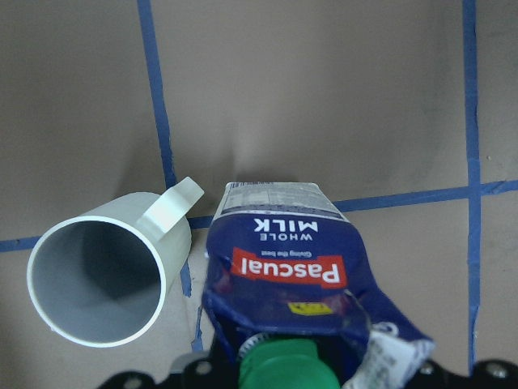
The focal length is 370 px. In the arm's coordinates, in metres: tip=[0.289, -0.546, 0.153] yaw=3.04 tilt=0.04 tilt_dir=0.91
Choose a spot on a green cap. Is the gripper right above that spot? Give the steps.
Green cap: at (284, 361)
Where the gripper would land: (279, 240)
Error right in the picture ~ -0.003 m
Error up in the picture ~ 0.014 m (measured in the arm's xy plane; from this camera angle, the point appears below the landing spot)
Picture right, in the arm's axes = (cos(yaw), sin(yaw)) = (cos(3.04), sin(3.04)) = (-0.995, 0.101)
Picture up, in the arm's axes = (-sin(yaw), cos(yaw)) = (-0.101, -0.995)
Move = error right * picture right + error up * picture up = -0.003 * (-0.995, 0.101) + 0.014 * (-0.101, -0.995) = (0.002, -0.014) m
New position = tip + move = (0.289, -0.546) + (0.002, -0.014) = (0.291, -0.560) m
Distance to move = sqrt(0.002**2 + (-0.014)**2) = 0.014 m
Lined up (within 0.02 m)? 0.014 < 0.02, so yes
